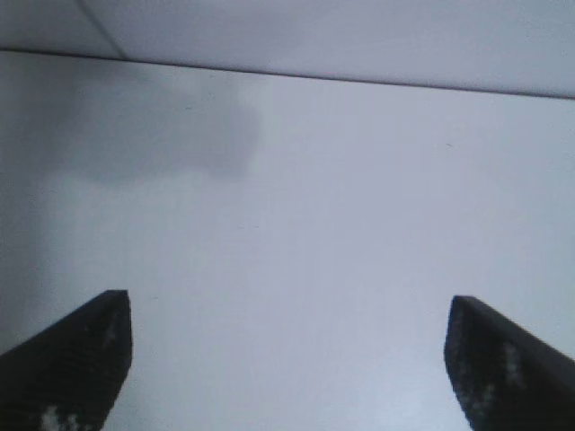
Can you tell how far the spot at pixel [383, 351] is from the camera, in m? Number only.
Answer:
0.299
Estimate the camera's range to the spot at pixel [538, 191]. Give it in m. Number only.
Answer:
0.315
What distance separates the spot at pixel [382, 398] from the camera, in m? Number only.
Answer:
0.296
